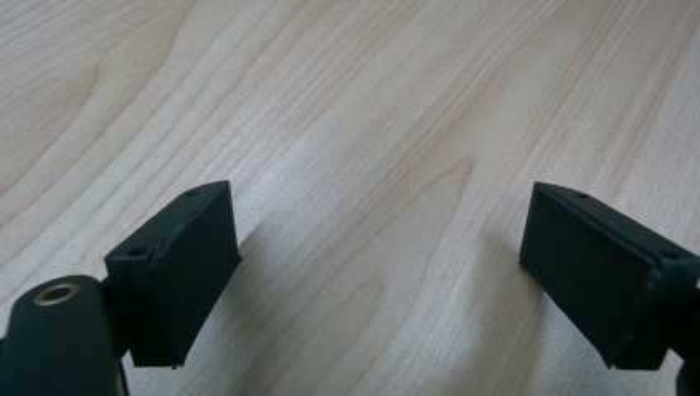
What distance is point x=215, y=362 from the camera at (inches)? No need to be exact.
That's 4 inches.
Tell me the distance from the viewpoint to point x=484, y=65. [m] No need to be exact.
Point x=484, y=65 sits about 0.13 meters away.
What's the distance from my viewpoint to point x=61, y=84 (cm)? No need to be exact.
It's roughly 13 centimeters from the lens.
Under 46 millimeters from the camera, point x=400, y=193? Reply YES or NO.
NO
